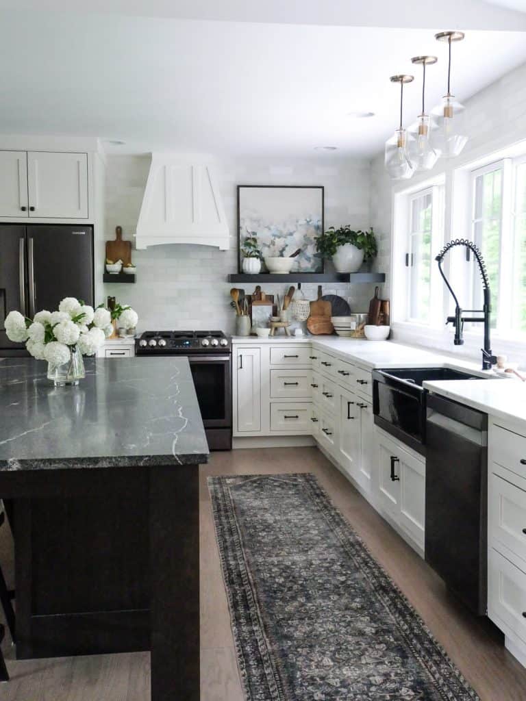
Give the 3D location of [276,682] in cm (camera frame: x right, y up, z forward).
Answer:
(5, -114, 234)

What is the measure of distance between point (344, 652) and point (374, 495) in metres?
1.57

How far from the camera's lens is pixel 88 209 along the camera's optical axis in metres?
5.57

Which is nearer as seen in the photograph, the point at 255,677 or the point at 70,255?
the point at 255,677

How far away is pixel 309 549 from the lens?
11.6ft

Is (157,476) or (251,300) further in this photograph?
(251,300)

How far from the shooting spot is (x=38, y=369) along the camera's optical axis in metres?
3.54

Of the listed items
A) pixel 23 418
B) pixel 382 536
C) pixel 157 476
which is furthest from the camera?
pixel 382 536

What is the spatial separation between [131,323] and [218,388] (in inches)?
94.2

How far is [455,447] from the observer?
2746 millimetres

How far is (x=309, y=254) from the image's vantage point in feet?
20.7

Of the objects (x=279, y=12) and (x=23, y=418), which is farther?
(x=279, y=12)

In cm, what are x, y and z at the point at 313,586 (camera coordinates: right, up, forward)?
(23, -108, 310)

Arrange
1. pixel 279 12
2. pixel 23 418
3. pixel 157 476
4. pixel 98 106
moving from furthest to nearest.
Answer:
pixel 98 106, pixel 279 12, pixel 23 418, pixel 157 476

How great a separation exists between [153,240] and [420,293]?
2.29 m

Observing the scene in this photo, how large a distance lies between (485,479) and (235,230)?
419cm

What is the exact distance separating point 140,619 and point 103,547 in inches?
12.5

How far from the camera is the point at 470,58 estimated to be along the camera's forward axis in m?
3.51

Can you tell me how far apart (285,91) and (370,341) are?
7.10ft

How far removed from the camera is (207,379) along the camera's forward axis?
18.6ft

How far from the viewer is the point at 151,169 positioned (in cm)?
581

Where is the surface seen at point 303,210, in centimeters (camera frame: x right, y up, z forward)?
(37, 130, 629)

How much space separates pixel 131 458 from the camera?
168cm
